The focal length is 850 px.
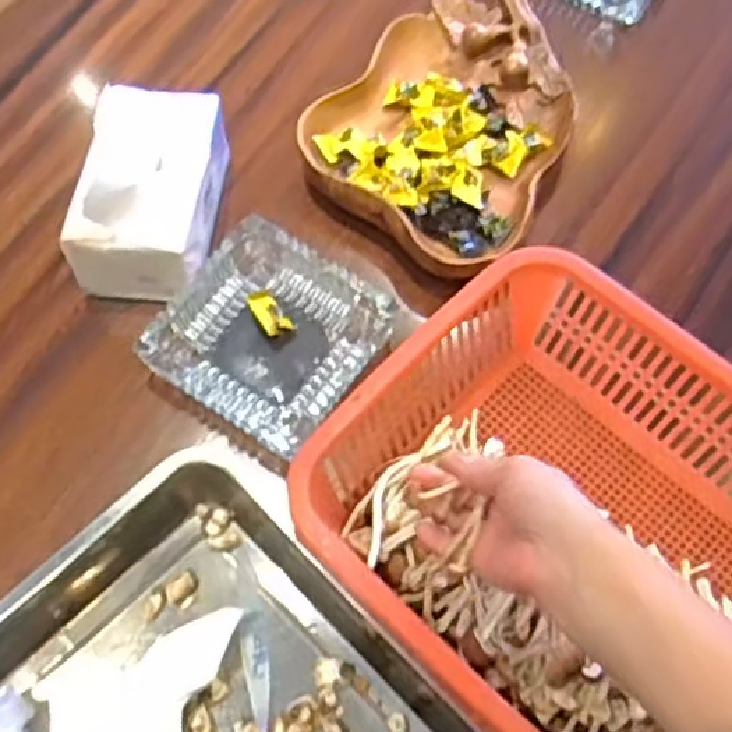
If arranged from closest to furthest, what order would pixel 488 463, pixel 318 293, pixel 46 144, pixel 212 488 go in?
pixel 488 463 < pixel 212 488 < pixel 318 293 < pixel 46 144

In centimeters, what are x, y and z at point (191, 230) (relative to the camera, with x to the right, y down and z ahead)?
(-13.2, -10.1, 64.8)

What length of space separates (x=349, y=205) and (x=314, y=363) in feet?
0.457

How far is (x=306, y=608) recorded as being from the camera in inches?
23.04

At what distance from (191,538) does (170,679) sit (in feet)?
0.318

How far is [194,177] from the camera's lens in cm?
65.1

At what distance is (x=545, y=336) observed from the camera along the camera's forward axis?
2.192 ft

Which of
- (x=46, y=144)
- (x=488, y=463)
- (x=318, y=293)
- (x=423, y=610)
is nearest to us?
(x=488, y=463)

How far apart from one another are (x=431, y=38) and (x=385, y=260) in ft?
0.715

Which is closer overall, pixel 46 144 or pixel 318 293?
pixel 318 293

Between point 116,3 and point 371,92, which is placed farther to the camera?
point 116,3

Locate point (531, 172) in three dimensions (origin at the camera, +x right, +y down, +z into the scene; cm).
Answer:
(14.0, -16.2, 73.1)

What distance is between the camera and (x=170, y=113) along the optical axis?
0.666 meters

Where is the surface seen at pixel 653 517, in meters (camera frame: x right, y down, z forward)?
(0.215, 0.115, 0.638)

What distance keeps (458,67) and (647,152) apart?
0.188 m

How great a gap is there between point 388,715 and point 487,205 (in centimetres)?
40.0

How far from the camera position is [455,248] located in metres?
0.695

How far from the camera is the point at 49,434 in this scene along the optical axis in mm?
643

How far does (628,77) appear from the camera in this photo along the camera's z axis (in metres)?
0.875

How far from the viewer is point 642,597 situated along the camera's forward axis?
0.398m

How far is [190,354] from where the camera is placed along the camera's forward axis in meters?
0.660

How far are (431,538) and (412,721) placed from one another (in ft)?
0.435
